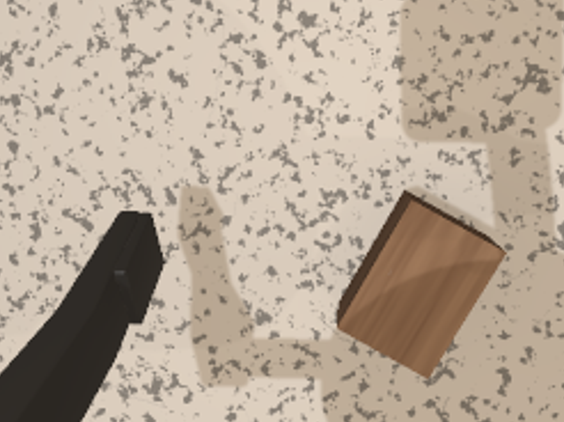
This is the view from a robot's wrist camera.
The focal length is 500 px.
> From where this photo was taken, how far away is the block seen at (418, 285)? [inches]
approx. 4.7 in
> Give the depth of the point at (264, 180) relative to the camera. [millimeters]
approx. 135 mm
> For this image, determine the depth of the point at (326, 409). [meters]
approx. 0.146 m
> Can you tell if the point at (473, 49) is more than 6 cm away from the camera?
yep
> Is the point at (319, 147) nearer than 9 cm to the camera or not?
nope
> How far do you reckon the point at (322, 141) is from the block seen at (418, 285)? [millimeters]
approx. 44 mm
